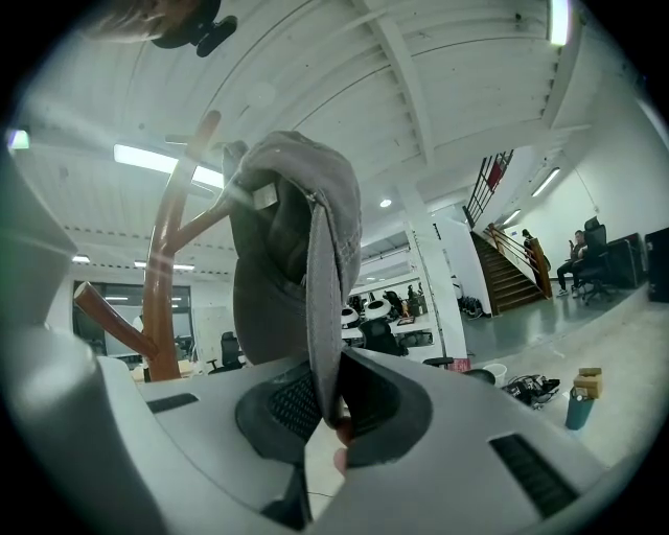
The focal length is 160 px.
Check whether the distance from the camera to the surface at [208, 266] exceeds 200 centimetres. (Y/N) Y
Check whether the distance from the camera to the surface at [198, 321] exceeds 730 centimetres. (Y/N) N
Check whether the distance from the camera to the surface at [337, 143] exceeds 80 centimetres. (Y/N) Y
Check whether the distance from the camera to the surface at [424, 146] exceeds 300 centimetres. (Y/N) N
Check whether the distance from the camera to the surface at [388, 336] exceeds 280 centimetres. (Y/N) N
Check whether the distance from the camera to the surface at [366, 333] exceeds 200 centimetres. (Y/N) N
